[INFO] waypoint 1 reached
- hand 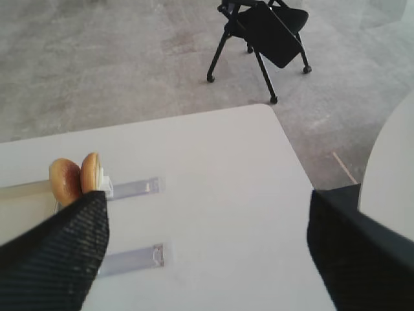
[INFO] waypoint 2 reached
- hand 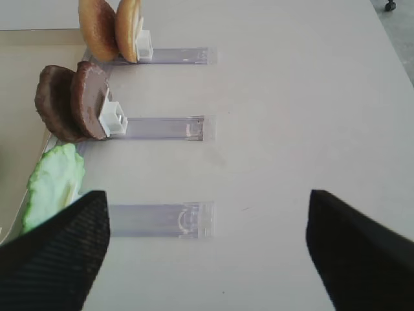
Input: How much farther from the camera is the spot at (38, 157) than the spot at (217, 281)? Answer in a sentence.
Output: The offset in depth of the spot at (38, 157) relative to the spot at (217, 281) is 0.09 m.
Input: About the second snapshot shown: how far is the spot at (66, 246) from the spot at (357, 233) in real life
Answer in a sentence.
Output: A straight line from the spot at (357, 233) to the spot at (66, 246) would be 0.08 m long.
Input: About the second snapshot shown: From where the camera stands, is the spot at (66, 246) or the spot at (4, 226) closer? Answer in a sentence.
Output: Of the two, the spot at (66, 246) and the spot at (4, 226), the one nearest the camera is the spot at (66, 246).
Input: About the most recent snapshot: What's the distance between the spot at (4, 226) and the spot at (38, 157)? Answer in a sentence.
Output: The distance separating the spot at (4, 226) and the spot at (38, 157) is roughly 0.09 m.
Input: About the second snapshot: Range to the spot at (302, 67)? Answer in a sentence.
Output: Measured from the camera, the spot at (302, 67) is 0.48 m away.
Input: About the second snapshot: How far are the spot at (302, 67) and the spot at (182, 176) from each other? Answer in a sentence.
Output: A straight line from the spot at (302, 67) to the spot at (182, 176) would be 0.26 m long.
